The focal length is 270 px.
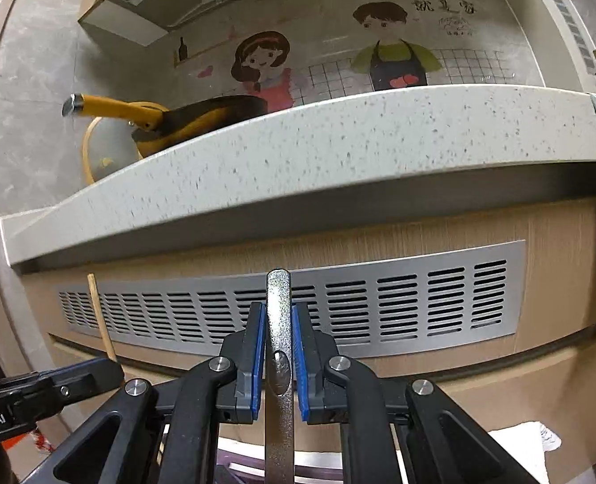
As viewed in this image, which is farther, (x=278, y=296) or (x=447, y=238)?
(x=447, y=238)

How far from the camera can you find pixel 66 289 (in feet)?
0.96

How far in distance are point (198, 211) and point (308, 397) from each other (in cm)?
14.8

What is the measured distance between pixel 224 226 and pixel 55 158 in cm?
62.5

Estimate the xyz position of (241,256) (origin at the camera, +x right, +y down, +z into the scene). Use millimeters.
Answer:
(-43, 12, 208)

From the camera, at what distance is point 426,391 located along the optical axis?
0.218 feet

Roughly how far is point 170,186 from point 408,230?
0.563ft

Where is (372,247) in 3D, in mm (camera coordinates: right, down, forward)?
(51, 4, 182)

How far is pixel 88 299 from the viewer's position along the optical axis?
0.28m

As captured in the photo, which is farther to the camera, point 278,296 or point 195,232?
point 195,232

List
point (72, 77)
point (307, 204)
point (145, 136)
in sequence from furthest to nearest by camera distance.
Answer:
point (72, 77) > point (145, 136) > point (307, 204)

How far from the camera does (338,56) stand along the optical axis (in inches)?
25.31

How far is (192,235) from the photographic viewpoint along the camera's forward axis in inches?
8.41

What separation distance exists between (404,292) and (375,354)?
0.06 metres

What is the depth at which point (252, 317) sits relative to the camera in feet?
0.36

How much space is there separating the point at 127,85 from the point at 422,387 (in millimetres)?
1049

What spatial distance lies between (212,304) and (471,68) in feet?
2.87

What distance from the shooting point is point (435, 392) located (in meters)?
0.07

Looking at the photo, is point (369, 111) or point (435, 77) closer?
point (369, 111)

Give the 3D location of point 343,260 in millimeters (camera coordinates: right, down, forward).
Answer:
(32, 13, 189)

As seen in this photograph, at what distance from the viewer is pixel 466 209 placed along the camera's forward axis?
16.0 centimetres

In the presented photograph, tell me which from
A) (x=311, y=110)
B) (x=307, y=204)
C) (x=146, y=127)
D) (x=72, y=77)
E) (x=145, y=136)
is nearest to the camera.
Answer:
(x=311, y=110)

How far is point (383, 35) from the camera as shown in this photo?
59.5 cm
